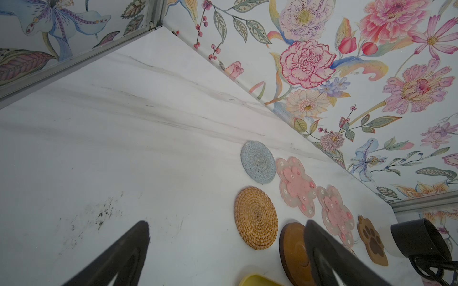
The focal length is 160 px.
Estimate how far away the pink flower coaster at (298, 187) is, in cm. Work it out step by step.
True span ≈ 14.4 cm
Opposite edges: (292, 156), (301, 211)
Apparent span = √((301 - 292)² + (211 - 156)²) = 56 px
Distance from the camera = focal length × true span / apparent span = 160 × 14.4 / 56 = 41.1 cm
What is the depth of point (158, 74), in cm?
36.5
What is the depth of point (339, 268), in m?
0.07
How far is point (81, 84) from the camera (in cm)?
26.8
